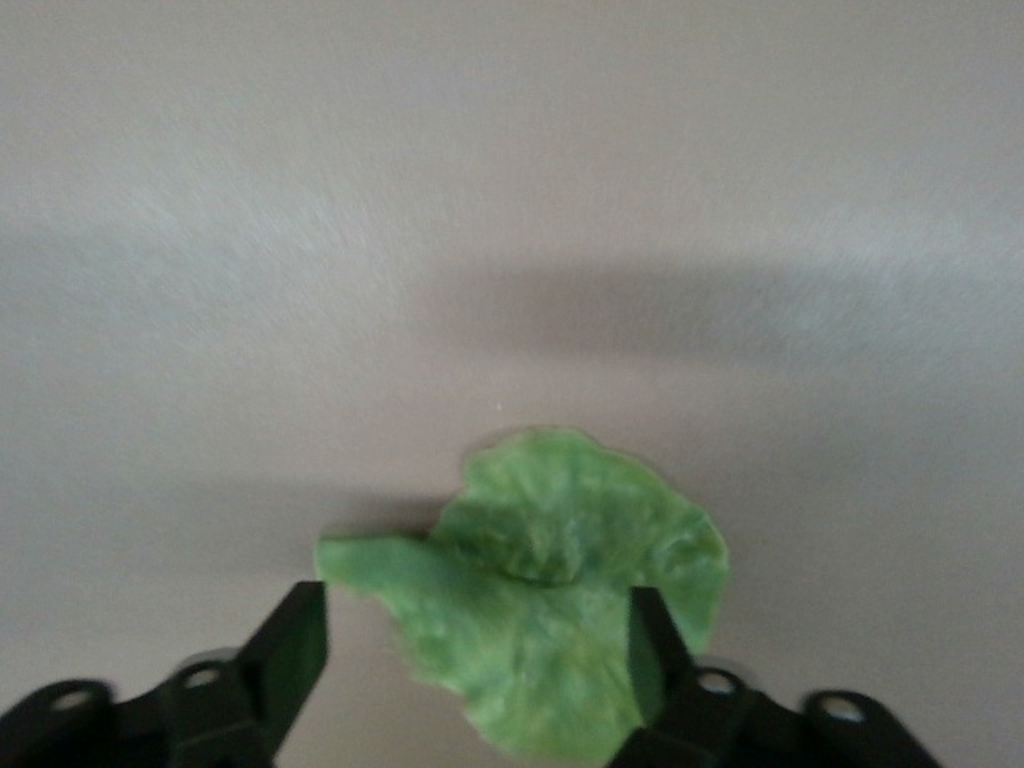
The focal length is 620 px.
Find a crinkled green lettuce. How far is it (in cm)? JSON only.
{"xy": [509, 600], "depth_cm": 21.5}
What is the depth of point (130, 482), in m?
0.21
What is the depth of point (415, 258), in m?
0.20
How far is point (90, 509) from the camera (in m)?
0.21
